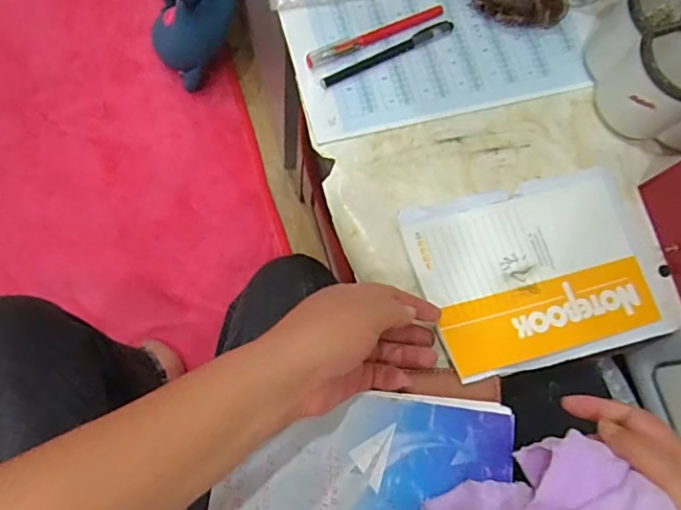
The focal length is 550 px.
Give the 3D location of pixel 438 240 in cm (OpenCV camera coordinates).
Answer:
(8.5, -1.3, 47.0)

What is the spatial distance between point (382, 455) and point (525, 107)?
34.3 cm

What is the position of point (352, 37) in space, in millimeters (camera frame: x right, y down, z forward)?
(11, -204, 514)

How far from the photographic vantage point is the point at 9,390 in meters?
0.462

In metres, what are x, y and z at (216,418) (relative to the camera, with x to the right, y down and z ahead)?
(-0.066, 0.087, 0.290)

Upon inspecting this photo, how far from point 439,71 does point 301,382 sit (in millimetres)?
340

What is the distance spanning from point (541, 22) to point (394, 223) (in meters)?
0.255

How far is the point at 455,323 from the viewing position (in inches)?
17.40

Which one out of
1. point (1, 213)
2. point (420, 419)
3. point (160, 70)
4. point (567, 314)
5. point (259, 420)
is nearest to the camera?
point (259, 420)

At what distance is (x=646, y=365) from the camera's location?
1.690 feet

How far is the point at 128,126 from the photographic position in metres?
1.105

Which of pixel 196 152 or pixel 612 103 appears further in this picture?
pixel 196 152

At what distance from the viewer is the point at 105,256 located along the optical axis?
104.3cm

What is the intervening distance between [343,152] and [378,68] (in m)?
0.092

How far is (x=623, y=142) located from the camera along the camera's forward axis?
20.42 inches

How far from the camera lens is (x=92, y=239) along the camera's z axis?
3.422 ft

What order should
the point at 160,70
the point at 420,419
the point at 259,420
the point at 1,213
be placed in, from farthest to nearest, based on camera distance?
the point at 160,70 → the point at 1,213 → the point at 420,419 → the point at 259,420

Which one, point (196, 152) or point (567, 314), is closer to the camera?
point (567, 314)

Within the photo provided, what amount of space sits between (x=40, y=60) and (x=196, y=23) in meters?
0.343

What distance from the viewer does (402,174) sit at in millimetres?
490

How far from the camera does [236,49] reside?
1.183 m

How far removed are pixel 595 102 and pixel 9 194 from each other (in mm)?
1014

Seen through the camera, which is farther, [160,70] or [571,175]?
[160,70]
